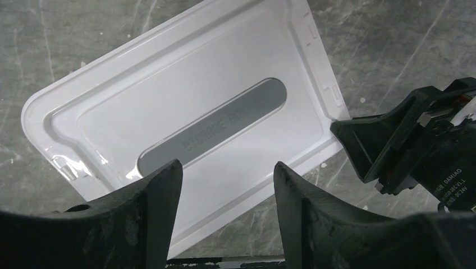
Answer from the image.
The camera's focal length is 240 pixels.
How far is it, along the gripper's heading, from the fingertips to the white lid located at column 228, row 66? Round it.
Roughly 13 centimetres
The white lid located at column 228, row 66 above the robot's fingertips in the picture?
Yes
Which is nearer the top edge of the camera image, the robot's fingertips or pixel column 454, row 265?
The robot's fingertips
